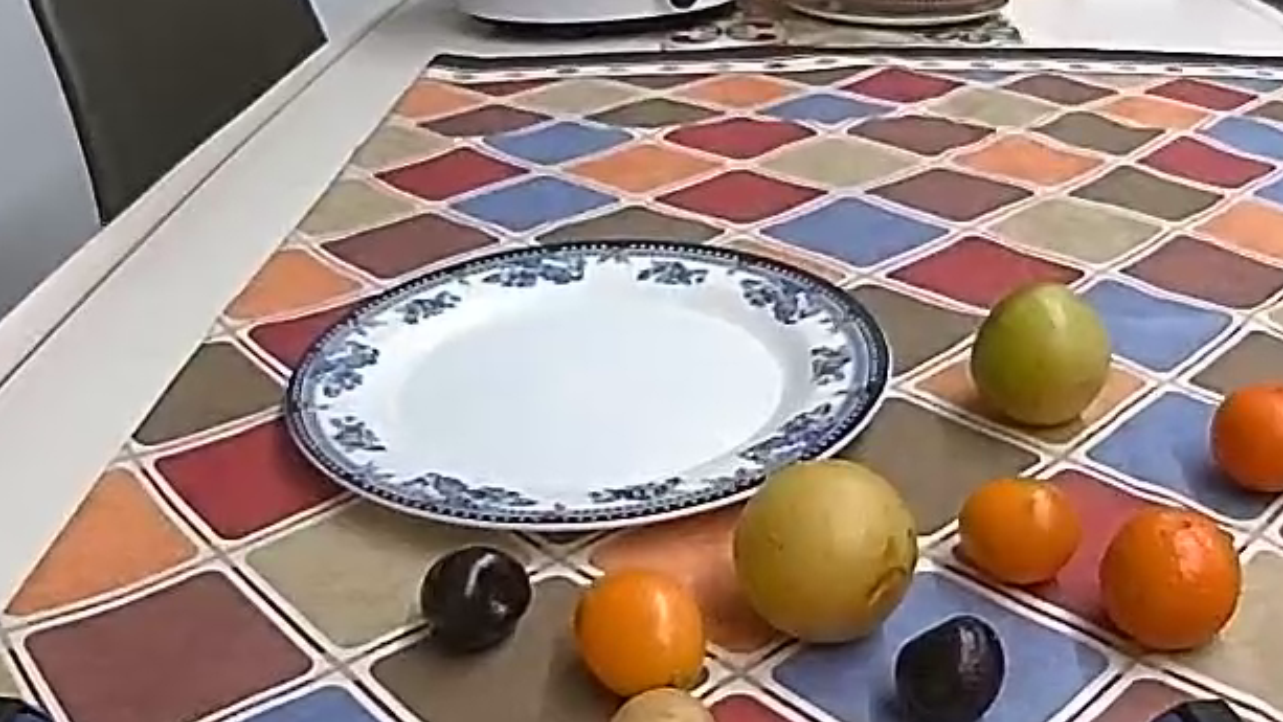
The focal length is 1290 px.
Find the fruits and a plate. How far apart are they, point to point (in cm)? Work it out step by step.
Fruits: at (827, 551), depth ~ 31.8 cm
Plate: at (386, 432), depth ~ 44.5 cm
Gap in the image plane ~ 13.3 cm
Depth gap = 44.5 - 31.8 = 12.7 cm
Straight-line distance = sqrt(gap in the image plane**2 + depth gap**2) = sqrt(13.3**2 + 12.7**2) = 18.4 cm
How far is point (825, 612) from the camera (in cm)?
31.9
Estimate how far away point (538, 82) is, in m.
0.888
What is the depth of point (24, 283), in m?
1.388
